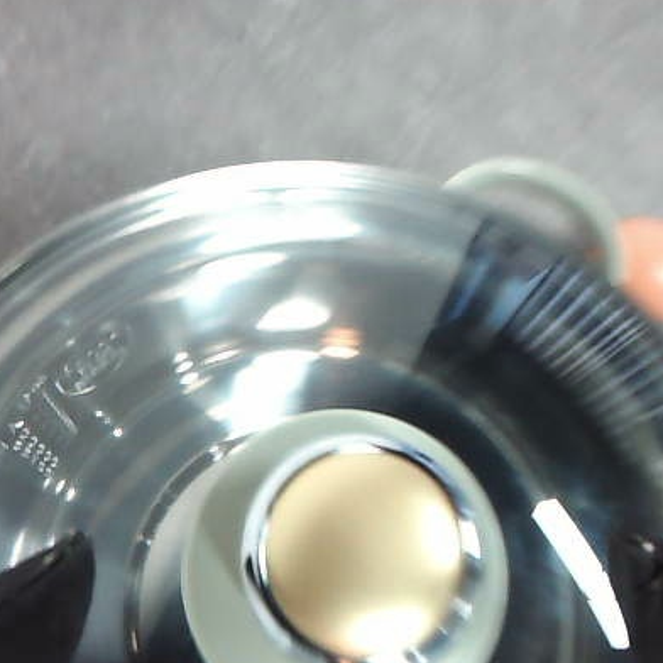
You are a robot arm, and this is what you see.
Query: How much jaw opening does the lid knob require?
(a) 39 mm (b) 22 mm
Result: (a) 39 mm
Query: Range to the lid knob?
(a) 314 mm (b) 145 mm
Result: (b) 145 mm
